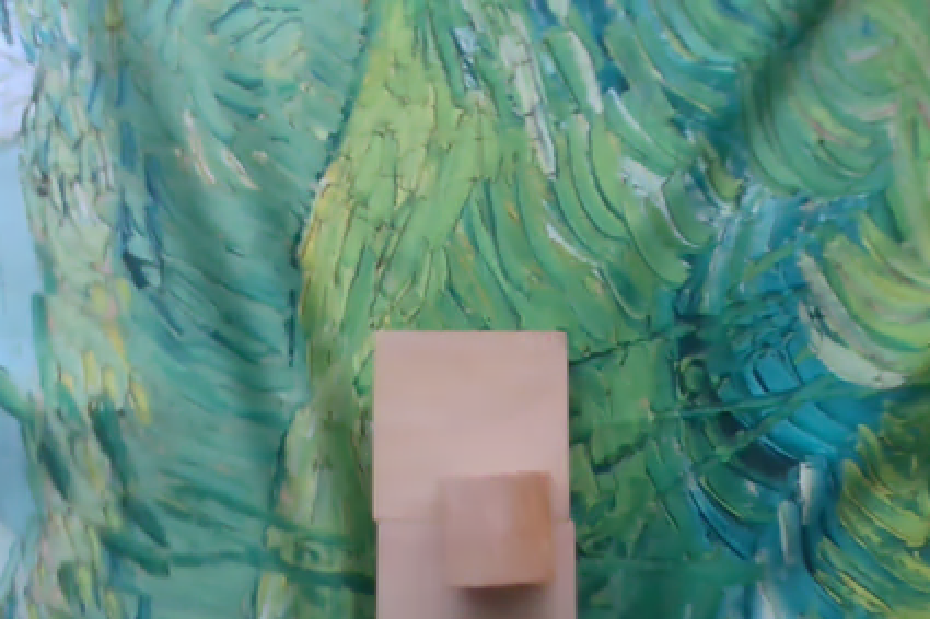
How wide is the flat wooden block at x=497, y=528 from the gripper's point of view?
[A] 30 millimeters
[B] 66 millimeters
A
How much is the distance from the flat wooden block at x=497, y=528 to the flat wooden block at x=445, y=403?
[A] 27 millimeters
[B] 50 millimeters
B
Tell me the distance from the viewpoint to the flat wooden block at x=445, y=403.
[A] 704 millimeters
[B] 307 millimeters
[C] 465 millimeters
B
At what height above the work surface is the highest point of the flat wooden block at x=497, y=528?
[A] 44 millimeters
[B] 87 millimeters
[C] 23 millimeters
B
